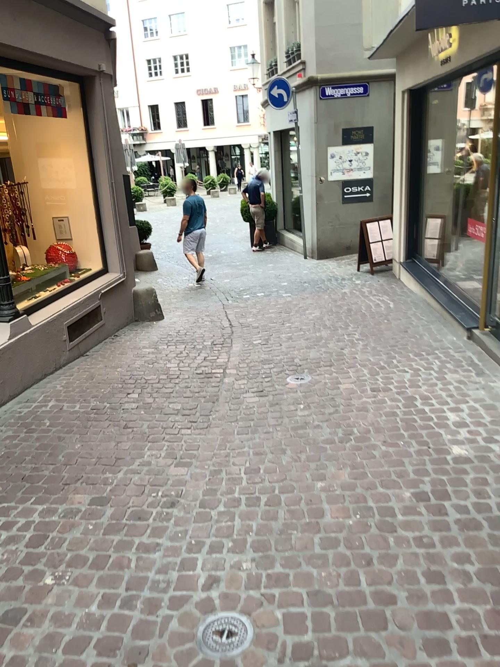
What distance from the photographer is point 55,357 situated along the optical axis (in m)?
4.85

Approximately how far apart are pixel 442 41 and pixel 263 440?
100 inches

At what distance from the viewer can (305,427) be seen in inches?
143

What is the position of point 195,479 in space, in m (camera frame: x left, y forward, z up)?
(0.30, 3.06, -0.85)

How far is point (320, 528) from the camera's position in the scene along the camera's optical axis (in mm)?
2527

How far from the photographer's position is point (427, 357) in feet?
15.5

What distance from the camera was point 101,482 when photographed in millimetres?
3057

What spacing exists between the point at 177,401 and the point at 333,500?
1.79m

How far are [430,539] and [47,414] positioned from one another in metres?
2.80

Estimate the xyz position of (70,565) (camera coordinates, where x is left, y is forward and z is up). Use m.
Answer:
(0.77, 2.38, -1.03)

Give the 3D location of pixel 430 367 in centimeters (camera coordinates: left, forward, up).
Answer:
(-147, 449, -33)

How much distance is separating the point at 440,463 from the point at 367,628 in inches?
50.1

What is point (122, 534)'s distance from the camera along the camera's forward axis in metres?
2.59

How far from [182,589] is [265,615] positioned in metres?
0.37

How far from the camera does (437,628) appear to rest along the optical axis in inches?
76.1

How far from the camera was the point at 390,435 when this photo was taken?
3.41 meters

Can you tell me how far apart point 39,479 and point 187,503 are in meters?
0.91

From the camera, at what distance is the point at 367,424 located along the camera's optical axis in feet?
11.8
